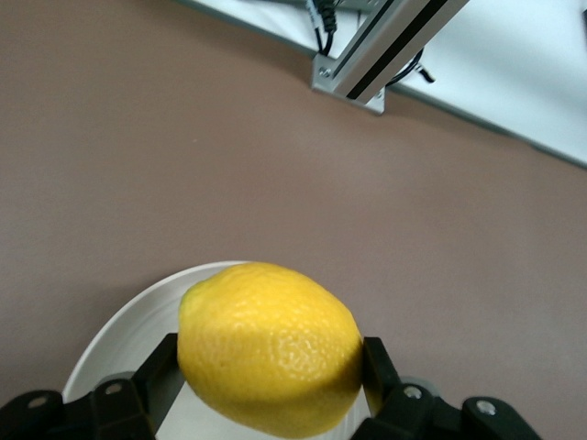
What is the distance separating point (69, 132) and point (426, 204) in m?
0.31

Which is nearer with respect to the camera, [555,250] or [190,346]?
[190,346]

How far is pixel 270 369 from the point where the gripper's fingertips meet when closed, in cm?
5.4

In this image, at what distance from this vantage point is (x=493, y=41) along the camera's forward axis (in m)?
0.49

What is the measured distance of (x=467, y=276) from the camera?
0.35 metres

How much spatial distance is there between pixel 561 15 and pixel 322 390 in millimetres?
761

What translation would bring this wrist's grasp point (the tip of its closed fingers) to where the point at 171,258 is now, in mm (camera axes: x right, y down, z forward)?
(-76, -39, 82)

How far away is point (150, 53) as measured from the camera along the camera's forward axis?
11.12 inches

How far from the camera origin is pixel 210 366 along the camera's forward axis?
114 mm

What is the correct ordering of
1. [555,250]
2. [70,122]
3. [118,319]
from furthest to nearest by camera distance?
[555,250], [70,122], [118,319]

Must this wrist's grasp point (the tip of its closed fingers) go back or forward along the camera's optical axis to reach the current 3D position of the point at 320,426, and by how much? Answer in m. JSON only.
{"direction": "back", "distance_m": 0.041}

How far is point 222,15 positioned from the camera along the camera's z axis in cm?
32.0

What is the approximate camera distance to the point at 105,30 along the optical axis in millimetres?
273

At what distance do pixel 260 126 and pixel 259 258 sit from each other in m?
0.11

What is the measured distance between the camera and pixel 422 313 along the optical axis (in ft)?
1.03

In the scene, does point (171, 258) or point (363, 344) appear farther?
point (171, 258)

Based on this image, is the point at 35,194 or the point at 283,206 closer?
the point at 35,194

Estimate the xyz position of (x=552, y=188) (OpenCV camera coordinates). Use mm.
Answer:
(324, -45, 446)

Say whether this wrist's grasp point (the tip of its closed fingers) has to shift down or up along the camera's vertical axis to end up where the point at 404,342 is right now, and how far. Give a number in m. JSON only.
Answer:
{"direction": "down", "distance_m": 0.038}

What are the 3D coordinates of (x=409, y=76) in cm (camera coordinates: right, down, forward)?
(12.9, -16.9, 40.4)

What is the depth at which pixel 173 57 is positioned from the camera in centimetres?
29.0

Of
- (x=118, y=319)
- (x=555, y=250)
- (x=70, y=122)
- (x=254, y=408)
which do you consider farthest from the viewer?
(x=555, y=250)

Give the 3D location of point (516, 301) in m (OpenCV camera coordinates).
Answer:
(0.229, 0.080, 0.365)

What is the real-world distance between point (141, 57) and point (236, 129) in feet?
0.30

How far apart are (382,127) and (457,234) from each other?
13.2cm

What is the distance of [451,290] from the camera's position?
0.34 meters

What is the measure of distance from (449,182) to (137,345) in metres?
0.33
